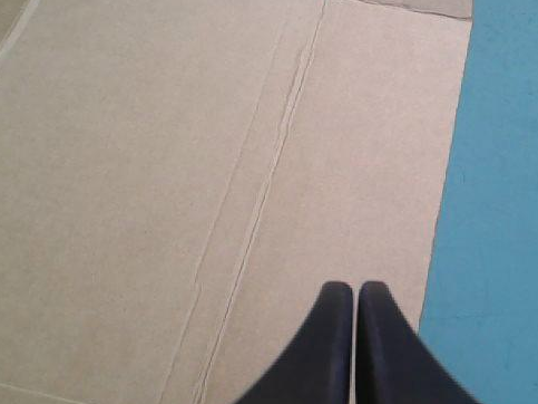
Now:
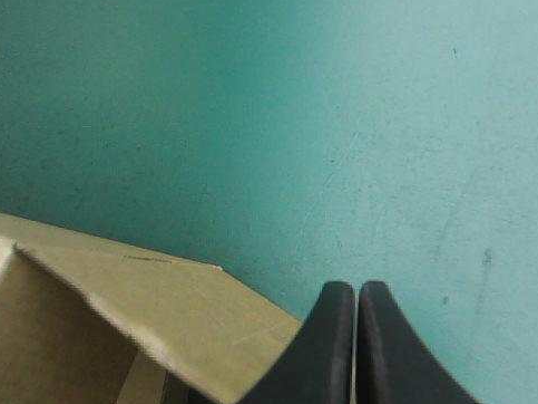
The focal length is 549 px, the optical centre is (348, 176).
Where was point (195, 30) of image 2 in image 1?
out of view
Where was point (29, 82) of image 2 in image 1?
out of view
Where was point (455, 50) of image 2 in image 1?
out of view
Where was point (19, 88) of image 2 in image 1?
out of view
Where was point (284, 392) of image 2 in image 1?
on the gripper
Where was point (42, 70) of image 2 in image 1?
out of view
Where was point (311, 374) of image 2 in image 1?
on the gripper
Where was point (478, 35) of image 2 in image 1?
out of view
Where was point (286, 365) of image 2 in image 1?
on the gripper
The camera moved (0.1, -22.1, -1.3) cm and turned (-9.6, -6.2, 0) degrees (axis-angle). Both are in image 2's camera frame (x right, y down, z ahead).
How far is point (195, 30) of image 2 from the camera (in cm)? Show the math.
In image 1: out of view, so can't triangulate
Estimated depth ~ 41.2 cm
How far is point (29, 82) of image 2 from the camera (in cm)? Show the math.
In image 1: out of view, so can't triangulate
Estimated depth ~ 41.4 cm
